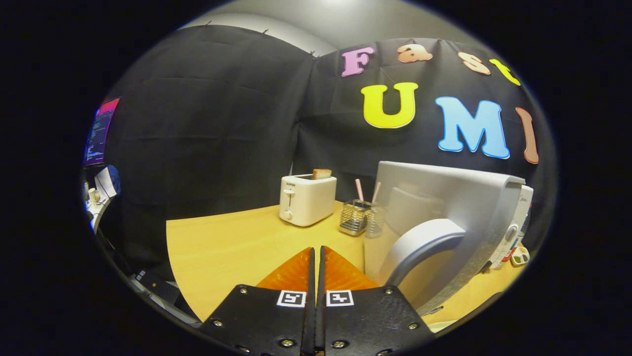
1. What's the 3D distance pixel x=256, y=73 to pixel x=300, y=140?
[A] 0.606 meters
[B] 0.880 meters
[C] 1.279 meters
A
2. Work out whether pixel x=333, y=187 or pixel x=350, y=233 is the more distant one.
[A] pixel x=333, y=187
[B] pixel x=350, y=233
A
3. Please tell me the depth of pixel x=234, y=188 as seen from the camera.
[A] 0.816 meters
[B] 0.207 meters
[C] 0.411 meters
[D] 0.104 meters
A
